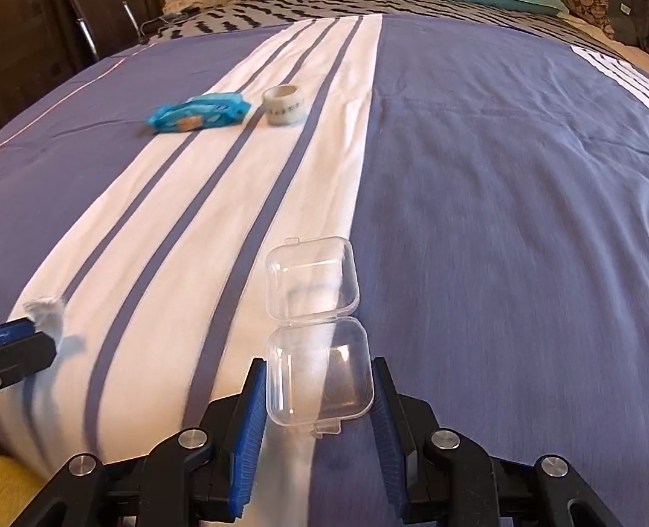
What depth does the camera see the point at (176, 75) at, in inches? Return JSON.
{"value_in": 19}
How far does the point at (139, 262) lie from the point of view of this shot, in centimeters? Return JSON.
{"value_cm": 19}
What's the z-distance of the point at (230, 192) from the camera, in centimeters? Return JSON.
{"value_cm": 23}
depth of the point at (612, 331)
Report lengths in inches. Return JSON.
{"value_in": 5}
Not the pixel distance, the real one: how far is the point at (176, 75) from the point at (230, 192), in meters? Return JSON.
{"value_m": 0.39}
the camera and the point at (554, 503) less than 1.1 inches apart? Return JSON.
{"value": false}
